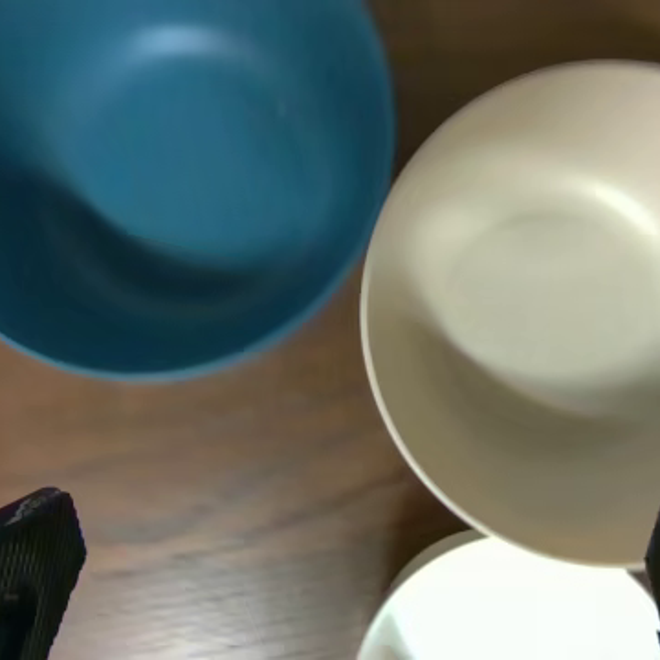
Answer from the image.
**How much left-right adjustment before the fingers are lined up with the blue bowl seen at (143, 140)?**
3.8 inches to the left

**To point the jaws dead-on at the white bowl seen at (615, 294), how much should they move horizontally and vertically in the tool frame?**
4.5 inches to the right; 1.0 inches down

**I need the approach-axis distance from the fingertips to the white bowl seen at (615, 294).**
7.0 inches

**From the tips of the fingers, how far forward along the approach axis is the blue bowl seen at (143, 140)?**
8.2 inches

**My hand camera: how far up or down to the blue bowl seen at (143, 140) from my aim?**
1.5 inches up

